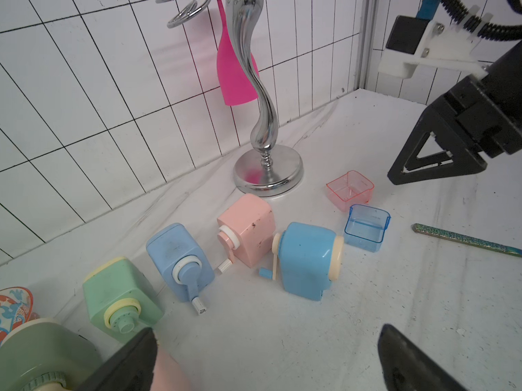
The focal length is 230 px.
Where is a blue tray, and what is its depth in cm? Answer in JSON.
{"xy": [366, 227], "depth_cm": 34.9}
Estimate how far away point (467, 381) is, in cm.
21.5
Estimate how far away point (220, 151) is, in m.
0.588
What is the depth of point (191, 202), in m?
0.450
